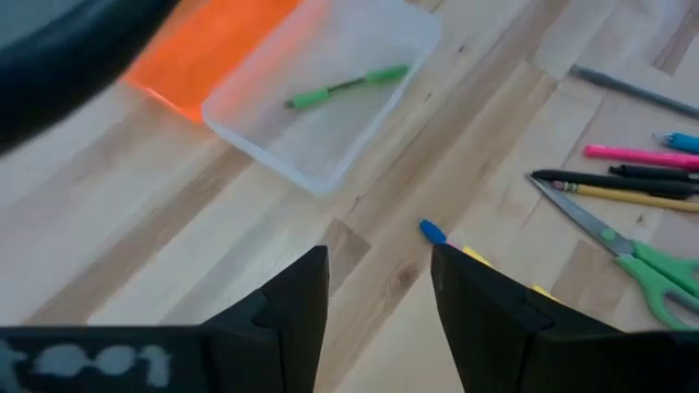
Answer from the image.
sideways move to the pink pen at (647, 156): right by 10.1 inches
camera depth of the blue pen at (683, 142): 12.7 inches
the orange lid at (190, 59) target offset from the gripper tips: left by 7.0 inches / up by 2.7 inches / forward by 11.4 inches
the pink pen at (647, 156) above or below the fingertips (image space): above
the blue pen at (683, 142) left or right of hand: right
